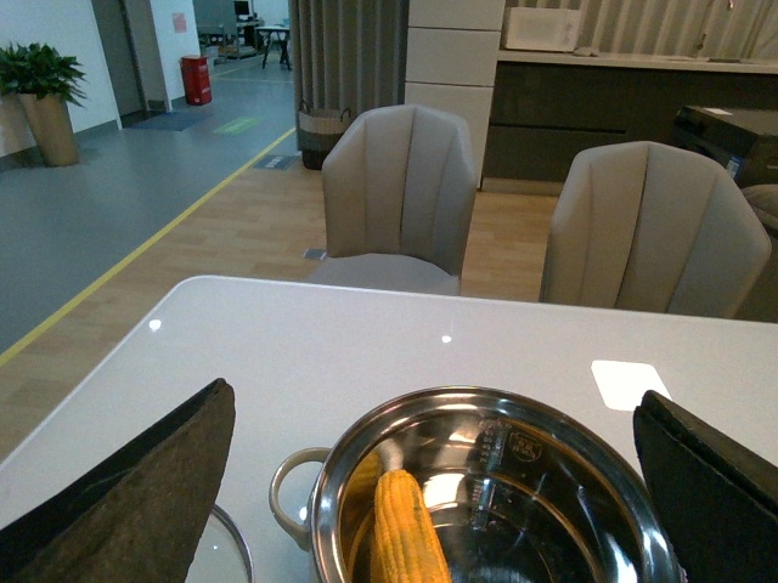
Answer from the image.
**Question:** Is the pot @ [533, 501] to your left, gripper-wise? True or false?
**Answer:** false

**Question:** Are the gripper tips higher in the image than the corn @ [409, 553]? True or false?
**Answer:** true

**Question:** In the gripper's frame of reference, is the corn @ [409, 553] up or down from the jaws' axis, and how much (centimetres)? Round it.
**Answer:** down by 22 centimetres

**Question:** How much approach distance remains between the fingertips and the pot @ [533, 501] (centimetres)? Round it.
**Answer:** 19 centimetres

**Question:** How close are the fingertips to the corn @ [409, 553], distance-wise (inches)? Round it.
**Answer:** 9 inches

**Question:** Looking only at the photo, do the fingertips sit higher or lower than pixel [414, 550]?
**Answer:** higher

